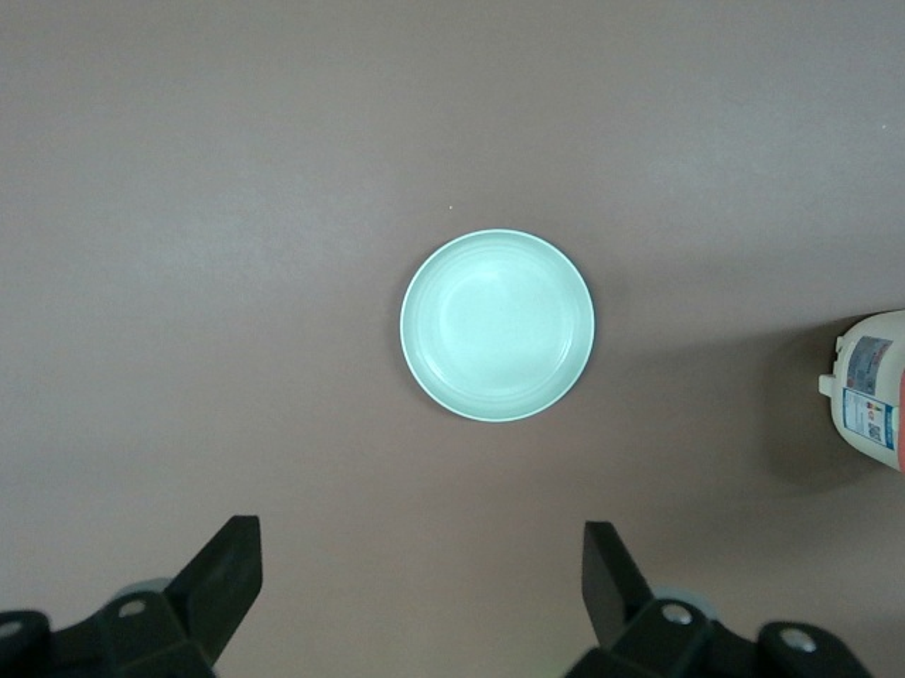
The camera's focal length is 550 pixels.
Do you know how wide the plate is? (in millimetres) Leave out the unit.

187

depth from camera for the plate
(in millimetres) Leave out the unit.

545

